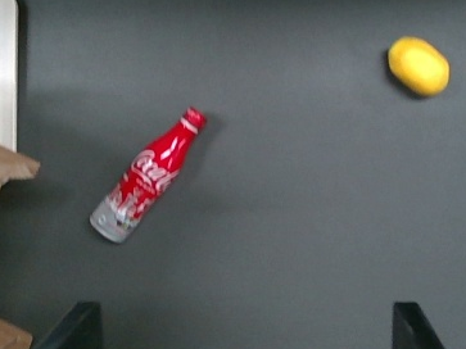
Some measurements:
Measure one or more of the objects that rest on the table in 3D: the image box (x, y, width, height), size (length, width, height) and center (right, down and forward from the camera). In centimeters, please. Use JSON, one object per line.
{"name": "yellow lemon", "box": [388, 37, 61, 59], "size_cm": [8.0, 5.5, 4.8], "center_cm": [23.2, -13.6, 60.4]}

